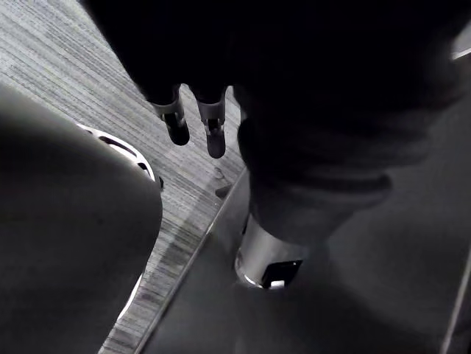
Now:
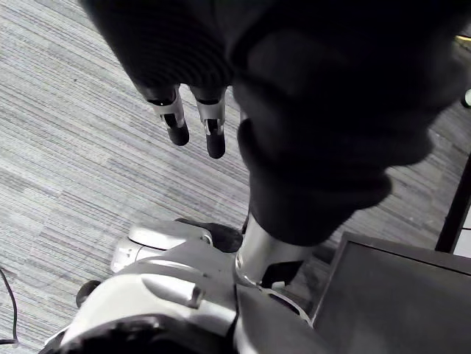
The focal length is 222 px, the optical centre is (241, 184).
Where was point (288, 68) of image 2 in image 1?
on the gripper
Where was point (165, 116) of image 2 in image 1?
on the gripper
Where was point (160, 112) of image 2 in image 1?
on the gripper
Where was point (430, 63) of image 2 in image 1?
on the gripper
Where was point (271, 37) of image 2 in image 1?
on the gripper
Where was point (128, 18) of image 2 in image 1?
on the gripper
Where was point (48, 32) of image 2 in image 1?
out of view
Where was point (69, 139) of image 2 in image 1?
out of view
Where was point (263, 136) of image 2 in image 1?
on the gripper
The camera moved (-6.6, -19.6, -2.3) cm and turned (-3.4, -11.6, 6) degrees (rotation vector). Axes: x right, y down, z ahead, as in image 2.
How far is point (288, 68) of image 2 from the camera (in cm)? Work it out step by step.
In image 1: it moves with the camera, so can't triangulate
Depth by eye: about 5.0 cm
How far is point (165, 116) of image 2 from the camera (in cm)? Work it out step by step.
In image 1: it moves with the camera, so can't triangulate
Depth by eye: about 15.8 cm
